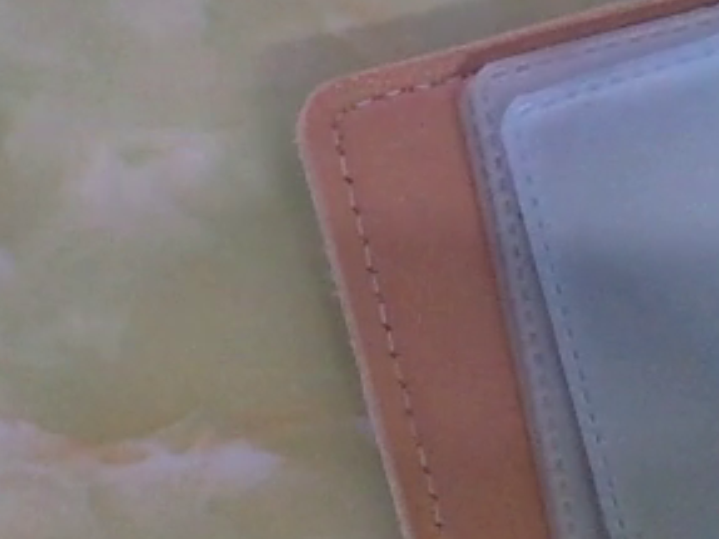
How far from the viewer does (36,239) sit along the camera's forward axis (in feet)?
0.33

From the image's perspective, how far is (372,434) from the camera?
0.344 feet

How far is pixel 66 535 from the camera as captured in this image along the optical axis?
0.334ft

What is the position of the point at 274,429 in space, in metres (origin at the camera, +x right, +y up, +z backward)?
(-0.009, -0.017, -0.104)

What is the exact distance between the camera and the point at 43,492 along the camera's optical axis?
0.333ft

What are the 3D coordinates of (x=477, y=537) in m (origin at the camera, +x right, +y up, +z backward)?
(0.012, -0.027, -0.103)

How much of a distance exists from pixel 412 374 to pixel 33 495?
42 mm

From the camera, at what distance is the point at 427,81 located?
103 mm

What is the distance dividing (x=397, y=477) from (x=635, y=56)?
1.88 inches

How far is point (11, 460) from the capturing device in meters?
0.10

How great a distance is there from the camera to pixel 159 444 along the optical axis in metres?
0.10

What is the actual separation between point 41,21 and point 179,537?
0.187 feet

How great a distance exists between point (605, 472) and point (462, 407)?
15 millimetres

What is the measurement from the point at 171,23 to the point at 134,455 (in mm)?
46

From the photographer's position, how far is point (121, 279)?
0.10 metres

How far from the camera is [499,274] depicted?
9.8 cm

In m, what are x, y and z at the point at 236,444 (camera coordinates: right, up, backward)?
(-0.013, -0.019, -0.104)
